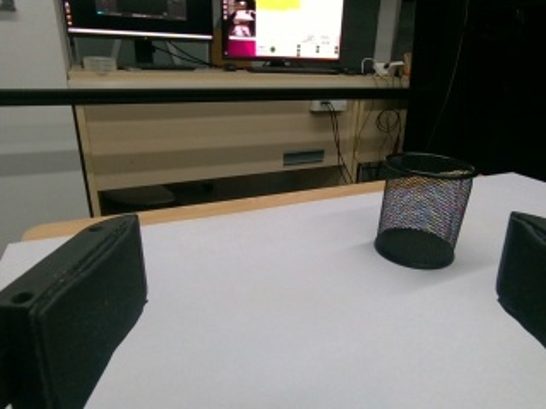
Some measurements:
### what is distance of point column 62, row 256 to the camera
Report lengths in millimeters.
69 mm

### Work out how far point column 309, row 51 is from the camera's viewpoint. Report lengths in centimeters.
184.5 cm

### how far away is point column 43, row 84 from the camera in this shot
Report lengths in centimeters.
117.3 cm

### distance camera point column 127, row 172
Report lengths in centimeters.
142.0 cm

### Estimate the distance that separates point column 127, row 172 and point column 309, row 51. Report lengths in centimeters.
107.2 cm

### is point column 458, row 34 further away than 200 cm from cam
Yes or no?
No

